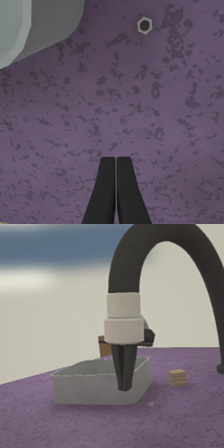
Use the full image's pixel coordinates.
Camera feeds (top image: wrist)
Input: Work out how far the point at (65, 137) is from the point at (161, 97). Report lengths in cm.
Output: The distance from the point at (65, 137) to the point at (161, 97) is 10.3 cm.
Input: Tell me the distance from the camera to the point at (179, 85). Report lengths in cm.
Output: From where the picture was taken, the point at (179, 85) is about 14.6 cm away.
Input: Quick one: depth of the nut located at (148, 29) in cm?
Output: The z-distance from the camera to the nut located at (148, 29) is 12.3 cm.
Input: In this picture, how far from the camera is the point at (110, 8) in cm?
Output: Seen from the camera, the point at (110, 8) lies at a depth of 12.4 cm.
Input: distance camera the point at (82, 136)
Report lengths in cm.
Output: The picture puts the point at (82, 136) at a depth of 18.5 cm.
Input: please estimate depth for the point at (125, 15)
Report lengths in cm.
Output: From where the picture was taken, the point at (125, 15) is about 12.5 cm away.
